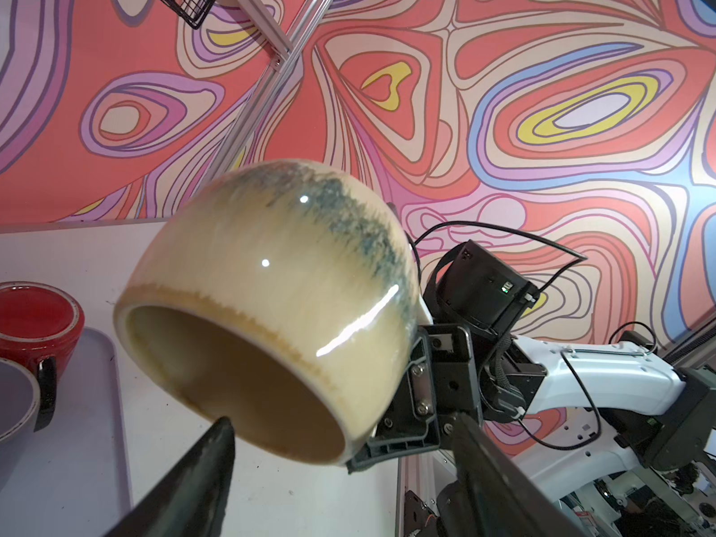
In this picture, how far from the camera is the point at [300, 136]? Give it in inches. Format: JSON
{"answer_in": 27.8}
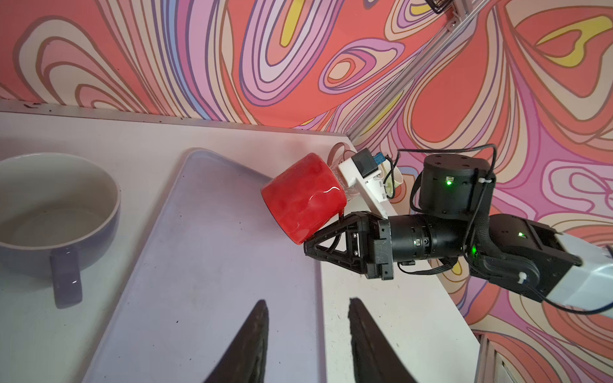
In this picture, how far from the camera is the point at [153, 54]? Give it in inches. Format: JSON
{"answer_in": 13.3}
